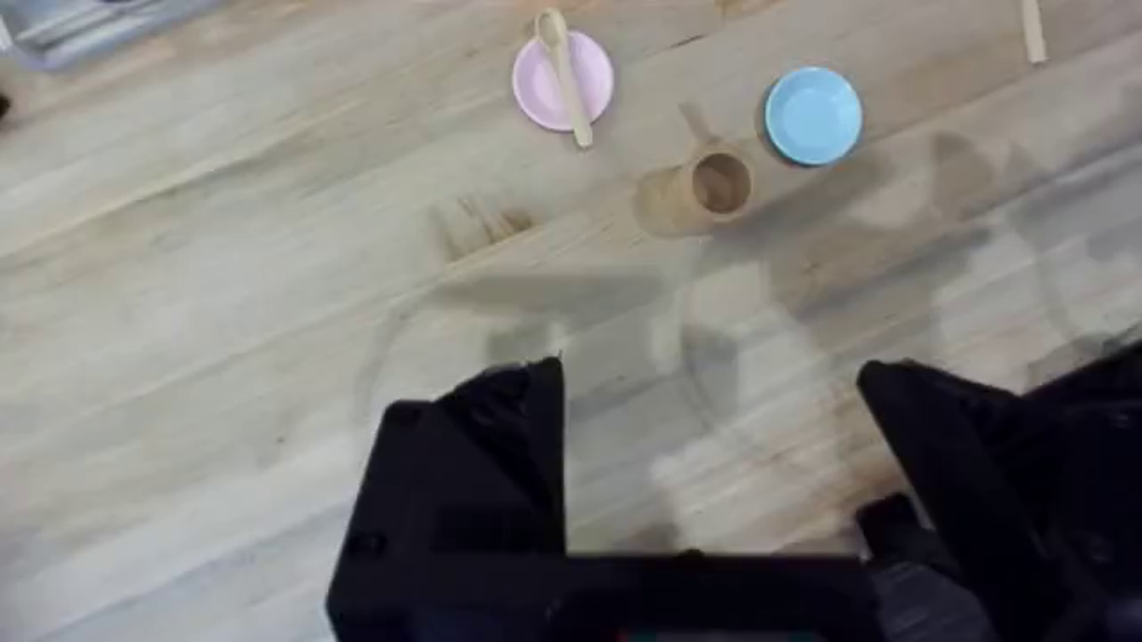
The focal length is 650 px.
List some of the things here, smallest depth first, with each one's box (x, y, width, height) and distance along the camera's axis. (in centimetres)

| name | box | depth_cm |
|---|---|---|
| wooden spoon | [535, 9, 57, 139] | 50.7 |
| wooden cup | [635, 143, 122, 94] | 50.8 |
| pink plate | [512, 30, 102, 102] | 51.5 |
| blue plate | [764, 68, 100, 98] | 52.8 |

